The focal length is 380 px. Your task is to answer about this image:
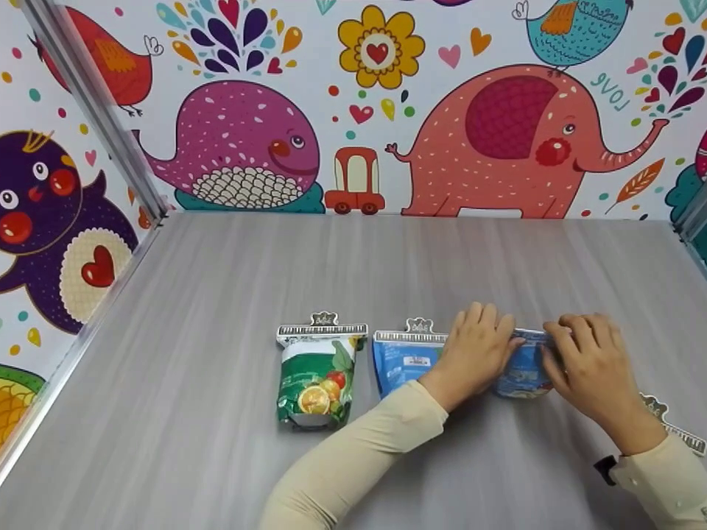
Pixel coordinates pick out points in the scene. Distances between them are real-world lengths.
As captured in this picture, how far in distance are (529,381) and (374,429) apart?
244mm

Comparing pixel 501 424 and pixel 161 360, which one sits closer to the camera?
pixel 501 424

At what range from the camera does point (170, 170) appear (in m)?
0.870

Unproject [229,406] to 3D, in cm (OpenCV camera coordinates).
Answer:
(-18.4, 21.1, 59.2)

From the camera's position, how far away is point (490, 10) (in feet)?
1.874

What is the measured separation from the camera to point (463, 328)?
48.4cm

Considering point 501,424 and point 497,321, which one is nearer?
point 497,321

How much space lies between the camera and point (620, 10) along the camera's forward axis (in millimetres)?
545

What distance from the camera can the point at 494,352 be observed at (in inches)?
17.99

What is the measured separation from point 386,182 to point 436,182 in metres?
0.108

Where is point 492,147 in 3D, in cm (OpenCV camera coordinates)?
(27.4, -23.1, 73.3)

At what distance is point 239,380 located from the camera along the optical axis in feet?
2.032

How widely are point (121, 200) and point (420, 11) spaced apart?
705 millimetres

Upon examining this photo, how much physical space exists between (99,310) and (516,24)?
0.910 metres

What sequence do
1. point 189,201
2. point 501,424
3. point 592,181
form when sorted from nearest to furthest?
point 501,424
point 592,181
point 189,201

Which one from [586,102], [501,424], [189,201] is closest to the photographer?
[501,424]

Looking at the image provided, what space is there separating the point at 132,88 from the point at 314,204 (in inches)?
15.77

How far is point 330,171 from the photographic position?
0.819 metres

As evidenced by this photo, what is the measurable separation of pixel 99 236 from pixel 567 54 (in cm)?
91.7

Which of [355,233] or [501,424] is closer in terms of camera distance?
[501,424]

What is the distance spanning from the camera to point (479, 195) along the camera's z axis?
82.3cm

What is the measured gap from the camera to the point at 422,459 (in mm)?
524

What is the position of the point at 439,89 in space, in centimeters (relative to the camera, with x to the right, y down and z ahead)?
(15.4, -31.1, 66.6)
